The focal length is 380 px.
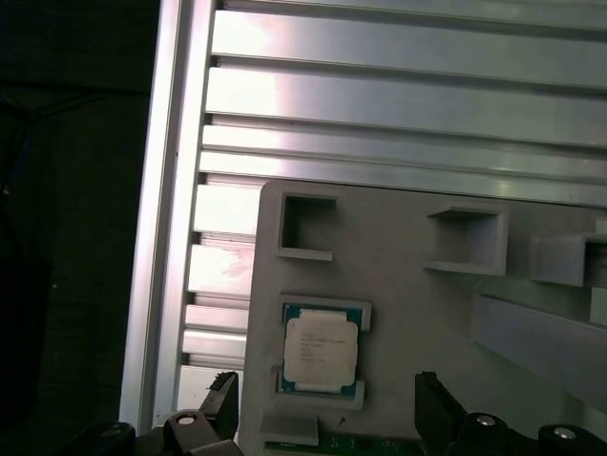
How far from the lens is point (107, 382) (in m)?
1.061

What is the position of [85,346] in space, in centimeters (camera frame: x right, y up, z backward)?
(-62.4, -33.9, -106.8)

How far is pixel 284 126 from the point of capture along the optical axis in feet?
0.834

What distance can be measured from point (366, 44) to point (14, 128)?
1138 mm

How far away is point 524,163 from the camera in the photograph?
25.0cm

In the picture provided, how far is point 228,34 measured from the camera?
0.839ft

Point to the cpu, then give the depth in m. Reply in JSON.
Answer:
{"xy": [321, 350], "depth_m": 0.224}

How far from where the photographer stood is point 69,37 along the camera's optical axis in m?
1.112

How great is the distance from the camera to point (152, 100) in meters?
0.253

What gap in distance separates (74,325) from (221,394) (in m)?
1.160

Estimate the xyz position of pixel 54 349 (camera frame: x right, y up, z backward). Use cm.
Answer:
(-71.5, -34.9, -107.0)

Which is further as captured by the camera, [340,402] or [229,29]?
[229,29]

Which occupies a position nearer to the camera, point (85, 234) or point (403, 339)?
point (403, 339)

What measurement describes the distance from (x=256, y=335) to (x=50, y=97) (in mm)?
1169

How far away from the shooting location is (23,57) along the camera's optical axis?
1.113 metres

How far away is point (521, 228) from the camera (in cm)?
24.3

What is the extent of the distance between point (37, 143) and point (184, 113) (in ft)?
3.643

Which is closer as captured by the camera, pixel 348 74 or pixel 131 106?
pixel 348 74
